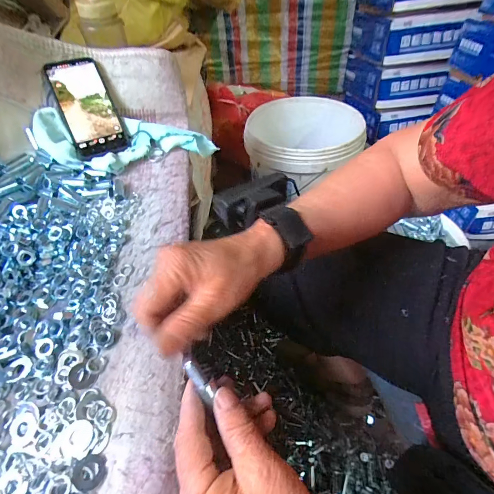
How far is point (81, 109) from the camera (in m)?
0.462
